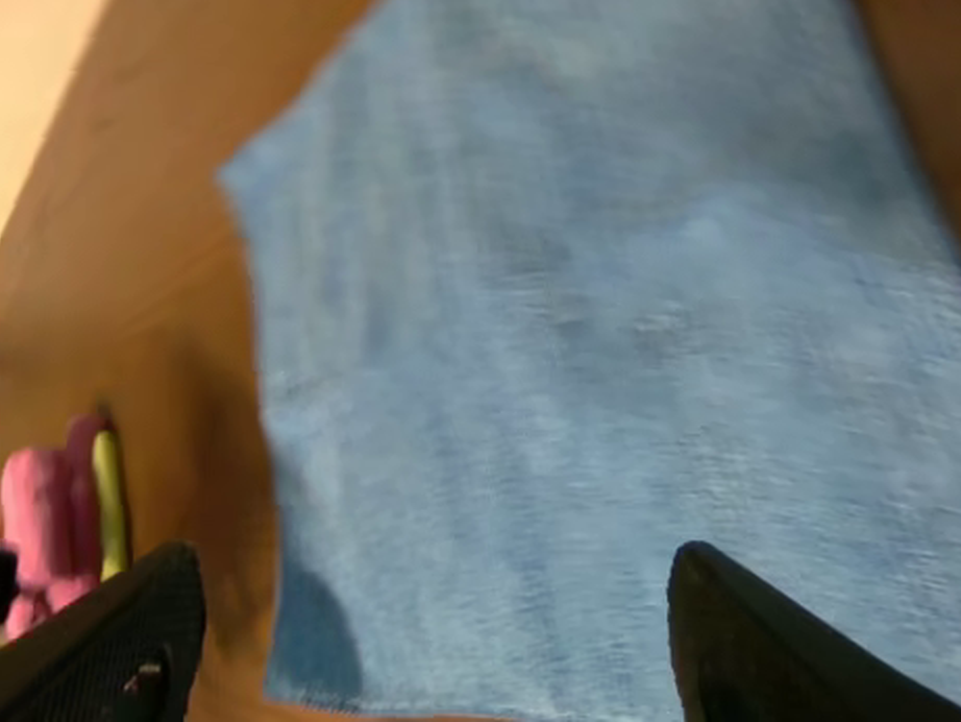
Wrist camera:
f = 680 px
**Is the blue cloth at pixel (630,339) left or right of the gripper, and by how much? Measure in inches. Tell me briefly.**
From here, 2.4 in right.

**Looking down the gripper's axis, how far ahead of the tips is the blue cloth? Measure in inches. Tell me briefly.**
The blue cloth is 4.7 in ahead.

